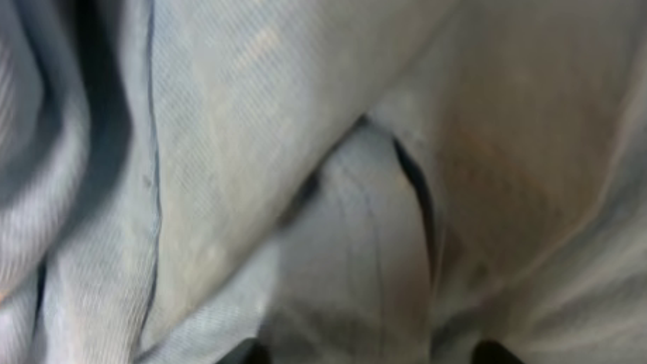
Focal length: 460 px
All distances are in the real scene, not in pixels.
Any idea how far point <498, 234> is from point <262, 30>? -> Approximately 0.054 metres.
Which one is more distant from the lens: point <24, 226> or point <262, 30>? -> Point <24, 226>.
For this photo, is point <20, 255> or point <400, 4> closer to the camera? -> Point <400, 4>.
